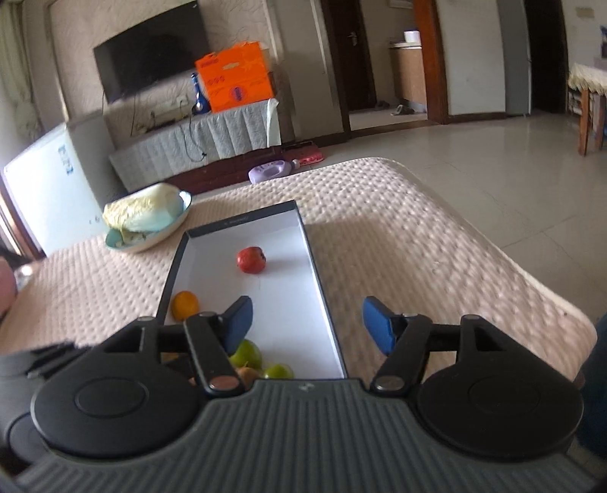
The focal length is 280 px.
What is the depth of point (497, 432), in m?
0.034
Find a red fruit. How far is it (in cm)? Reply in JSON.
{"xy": [251, 259], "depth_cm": 33.1}
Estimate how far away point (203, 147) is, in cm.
167.9
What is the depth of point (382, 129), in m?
2.352
